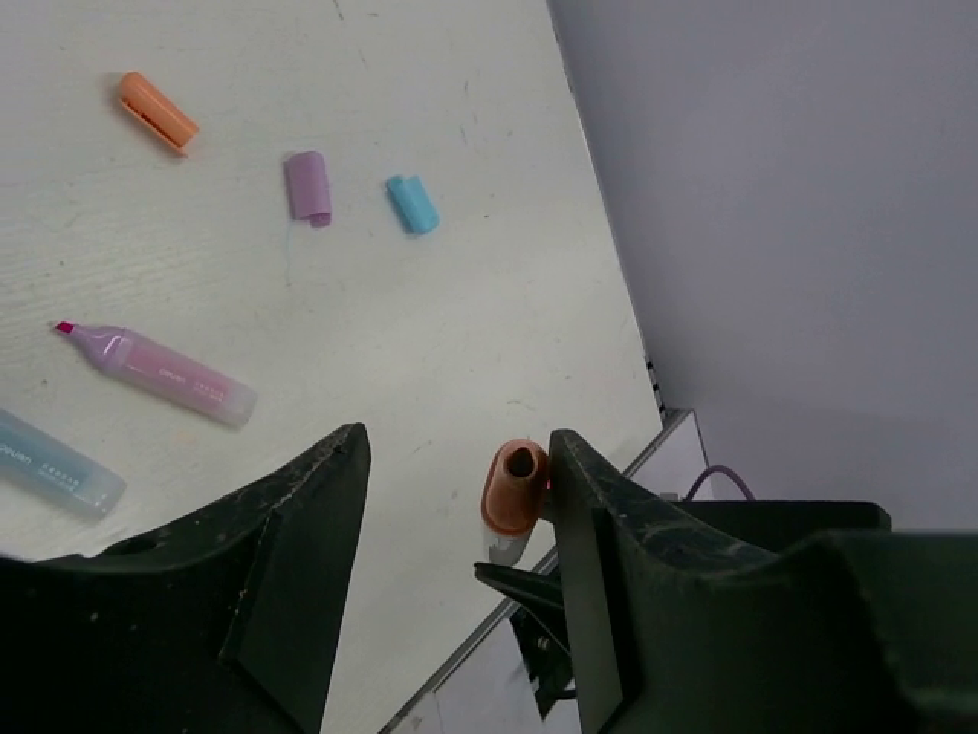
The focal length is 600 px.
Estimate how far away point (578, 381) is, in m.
0.600
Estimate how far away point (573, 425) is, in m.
0.591
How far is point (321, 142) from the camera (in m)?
0.402
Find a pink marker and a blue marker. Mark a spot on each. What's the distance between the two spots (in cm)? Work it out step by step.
Pink marker: pixel (119, 352), depth ≈ 29.6 cm
Blue marker: pixel (35, 459), depth ≈ 26.9 cm
Offset across the image ≈ 5.4 cm
Depth offset = 29.6 − 26.9 = 2.7 cm
Total distance = √(offset across the image² + depth offset²) = √(5.4² + 2.7²) = 6.0 cm
